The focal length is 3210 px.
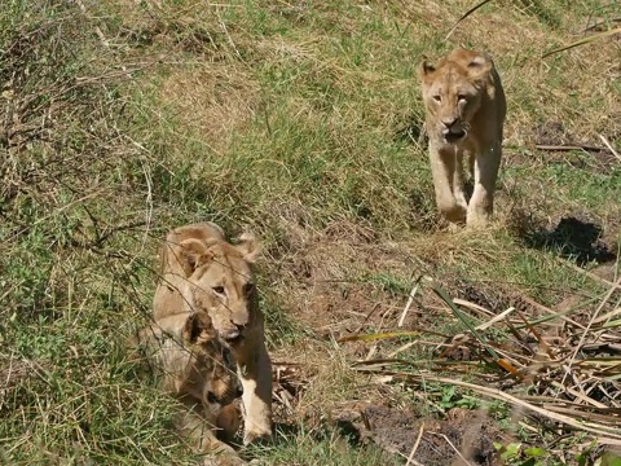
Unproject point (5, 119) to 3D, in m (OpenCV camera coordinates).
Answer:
(-1.49, -0.55, 15.66)

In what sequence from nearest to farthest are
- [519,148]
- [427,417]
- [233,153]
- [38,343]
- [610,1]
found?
[38,343]
[427,417]
[233,153]
[519,148]
[610,1]

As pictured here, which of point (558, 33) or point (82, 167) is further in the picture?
point (558, 33)

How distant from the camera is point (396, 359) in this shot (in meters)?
17.0

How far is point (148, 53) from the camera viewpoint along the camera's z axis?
22.7m

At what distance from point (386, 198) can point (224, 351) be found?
7.98 m

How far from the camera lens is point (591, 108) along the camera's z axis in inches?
1111

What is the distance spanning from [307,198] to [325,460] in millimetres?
7182

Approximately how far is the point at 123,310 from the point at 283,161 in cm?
651

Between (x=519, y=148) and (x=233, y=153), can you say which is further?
(x=519, y=148)

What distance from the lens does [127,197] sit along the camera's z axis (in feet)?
54.3

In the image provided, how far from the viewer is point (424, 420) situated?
1598 centimetres

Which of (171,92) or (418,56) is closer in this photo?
(171,92)

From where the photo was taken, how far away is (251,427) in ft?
48.9

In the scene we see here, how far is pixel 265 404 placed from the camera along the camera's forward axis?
15022 millimetres

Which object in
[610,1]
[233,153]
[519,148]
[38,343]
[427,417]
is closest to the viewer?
[38,343]

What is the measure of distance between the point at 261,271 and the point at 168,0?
6017mm

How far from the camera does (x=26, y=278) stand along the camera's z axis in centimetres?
1401

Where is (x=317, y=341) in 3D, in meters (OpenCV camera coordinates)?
(0.04, 0.60, 17.89)

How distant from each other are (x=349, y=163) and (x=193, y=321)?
8.24m

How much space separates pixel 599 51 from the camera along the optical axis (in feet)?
100

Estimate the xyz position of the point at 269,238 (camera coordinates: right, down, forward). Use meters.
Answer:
(-0.25, 0.04, 19.94)

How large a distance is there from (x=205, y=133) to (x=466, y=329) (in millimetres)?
4282
